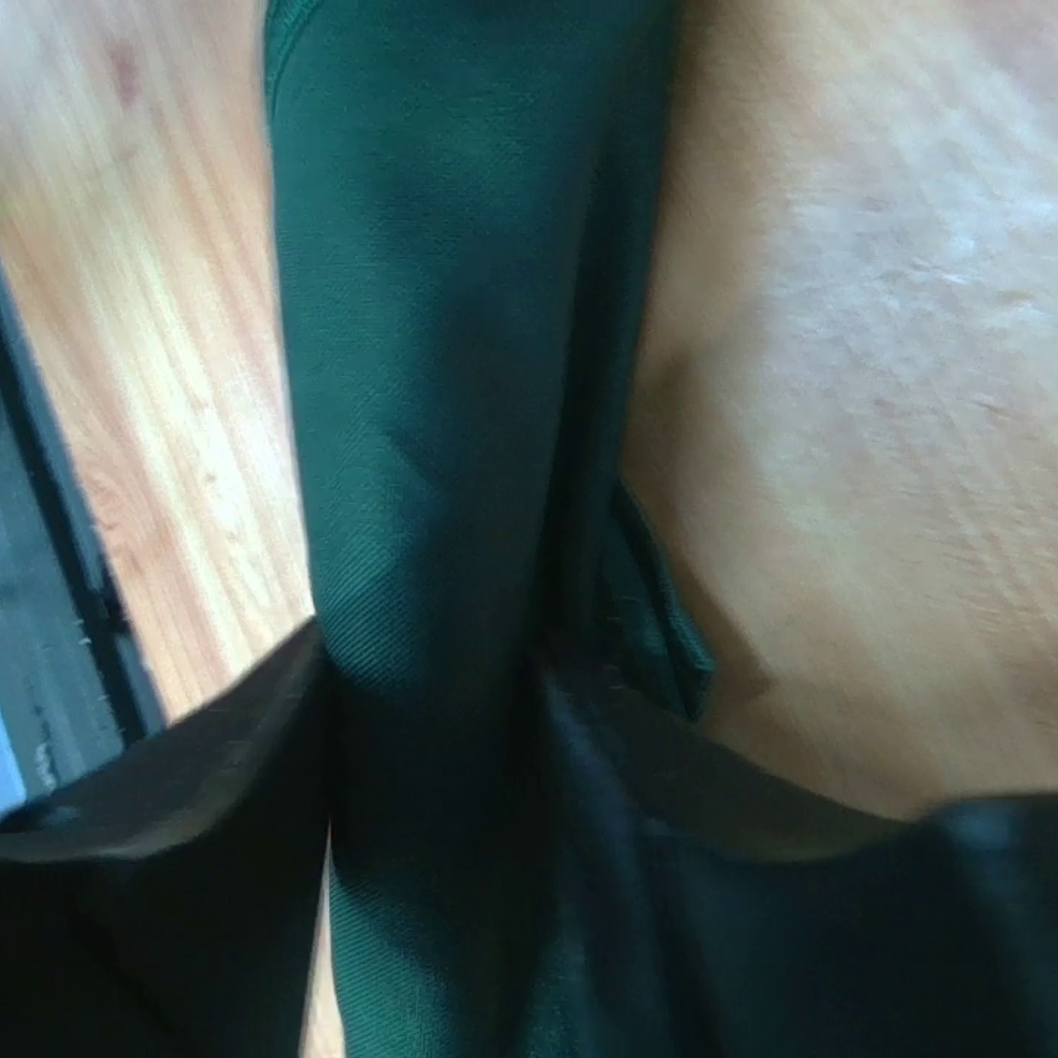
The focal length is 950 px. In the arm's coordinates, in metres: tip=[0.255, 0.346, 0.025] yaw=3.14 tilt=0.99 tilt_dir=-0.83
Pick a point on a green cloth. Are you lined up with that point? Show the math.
Green cloth: pixel (469, 112)
Spot straight below the gripper: (515, 613)
Offset right in the image ≈ 0.018 m (measured in the arm's xy plane; from this camera angle, the point appears left of the landing spot)
Offset up in the image ≈ 0.072 m
Image right, in the arm's axes = (cos(yaw), sin(yaw)) = (cos(3.14), sin(3.14)) = (-1.000, 0.002)
Image up, in the arm's axes = (-sin(yaw), cos(yaw)) = (-0.002, -1.000)
Move = offset right * image right + offset up * image up = 0.018 * (-1.000, 0.002) + 0.072 * (-0.002, -1.000) = (-0.018, -0.072) m
New position = tip + move = (0.255, 0.346) + (-0.018, -0.072) = (0.237, 0.274) m
Distance to move = sqrt((-0.018)^2 + (-0.072)^2) = 0.074 m
Lined up (within 0.02 m)? 0.074 >= 0.02, so no
